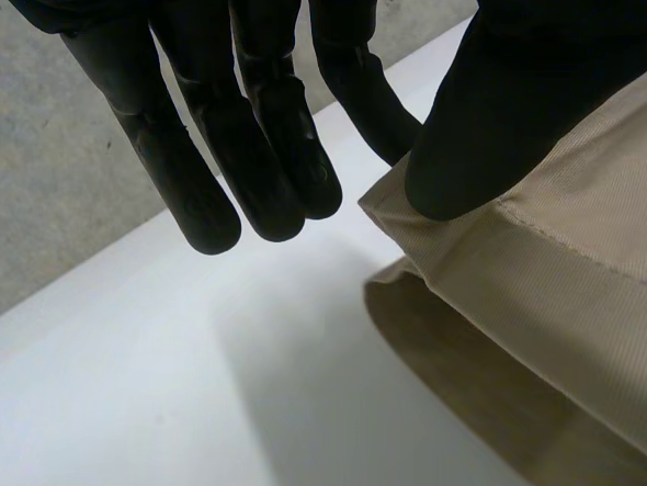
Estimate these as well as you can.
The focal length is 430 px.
What's the distance to the surface at (261, 281) from the camera position?
27.7 centimeters

How far does the surface at (126, 460) sit from the surface at (12, 113)?
43.7 centimeters

distance from camera to the surface at (57, 191)?
50.3 centimeters

